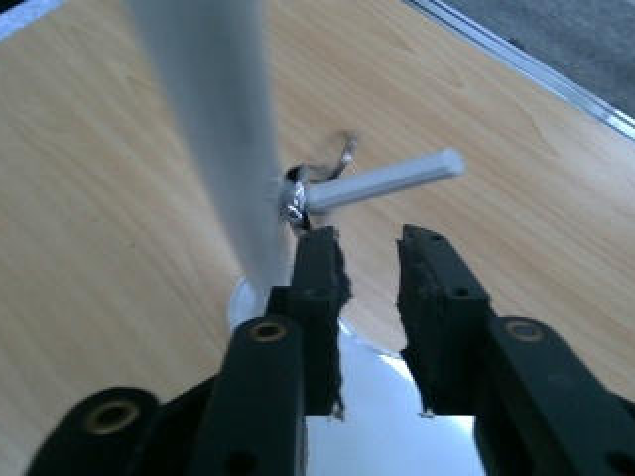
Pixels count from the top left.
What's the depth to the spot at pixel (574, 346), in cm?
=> around 24.6 cm
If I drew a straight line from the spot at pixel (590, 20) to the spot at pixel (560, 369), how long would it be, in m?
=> around 1.510 m
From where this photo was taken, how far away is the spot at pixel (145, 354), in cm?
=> around 24.7 cm
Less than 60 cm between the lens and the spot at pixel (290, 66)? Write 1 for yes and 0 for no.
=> 1
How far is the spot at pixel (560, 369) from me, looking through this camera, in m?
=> around 0.060 m
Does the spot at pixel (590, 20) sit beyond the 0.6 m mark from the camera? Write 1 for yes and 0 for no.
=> 1
